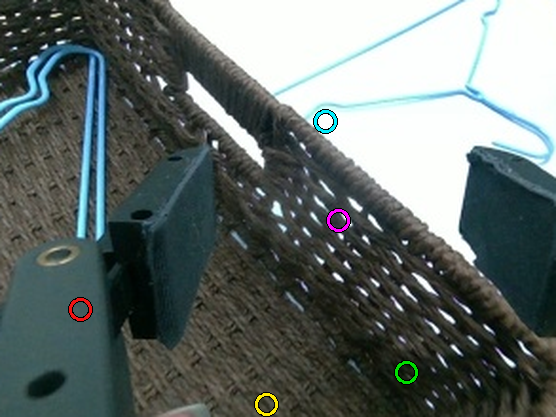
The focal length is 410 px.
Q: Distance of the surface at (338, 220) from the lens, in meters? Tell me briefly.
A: The surface at (338, 220) is at a depth of 0.179 m.
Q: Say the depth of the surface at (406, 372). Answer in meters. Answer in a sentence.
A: Seen from the camera, the surface at (406, 372) lies at a depth of 0.187 m.
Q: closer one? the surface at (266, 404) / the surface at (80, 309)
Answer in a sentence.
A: Between the surface at (266, 404) and the surface at (80, 309), the lens is nearest to the surface at (80, 309).
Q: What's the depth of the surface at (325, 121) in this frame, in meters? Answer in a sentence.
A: The camera is separated from the surface at (325, 121) by 0.338 m.
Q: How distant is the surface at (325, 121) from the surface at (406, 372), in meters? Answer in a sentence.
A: The real-world distance between the surface at (406, 372) and the surface at (325, 121) is approximately 0.212 m.
